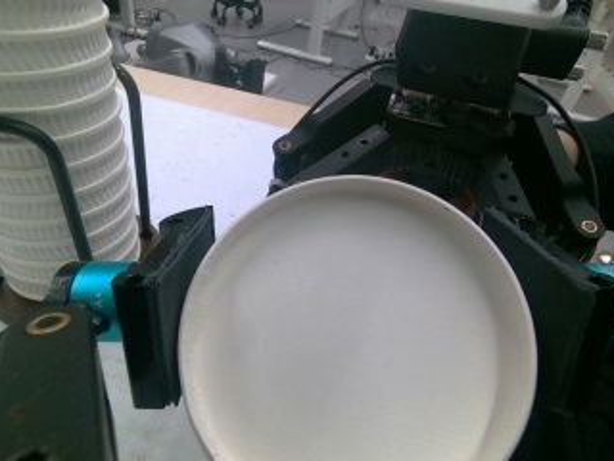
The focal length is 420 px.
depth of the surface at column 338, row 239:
0.082 m
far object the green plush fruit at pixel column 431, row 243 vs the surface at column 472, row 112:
not in this picture
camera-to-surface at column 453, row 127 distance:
0.155 m
